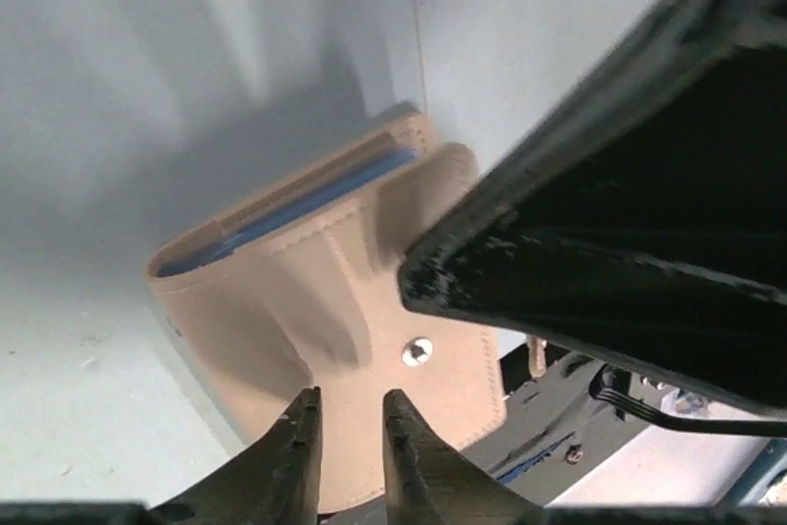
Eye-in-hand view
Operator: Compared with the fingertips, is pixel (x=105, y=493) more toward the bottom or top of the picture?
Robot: Bottom
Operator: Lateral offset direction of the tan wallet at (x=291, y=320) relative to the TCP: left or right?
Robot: Left
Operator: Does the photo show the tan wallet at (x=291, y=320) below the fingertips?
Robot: No
